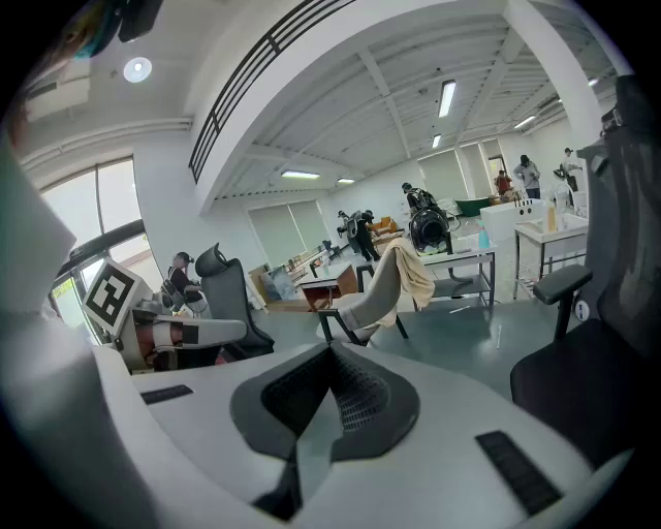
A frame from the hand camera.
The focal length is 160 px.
range to the cream-coloured fabric garment located at (413, 272):
0.6 m
the spot at pixel (358, 146) z distance from camera:
3.3 m
the spot at pixel (280, 155) distance to camera:
2.3 m
the spot at pixel (305, 260) range from camera:
5.3 m
the spot at pixel (313, 208) depth estimate:
5.9 m
3D dist the cream-coloured fabric garment located at (413, 272) to the spot at pixel (333, 217):
6.6 m
the spot at pixel (317, 208) observed depth:
6.1 m
depth to the spot at pixel (324, 333):
0.7 m
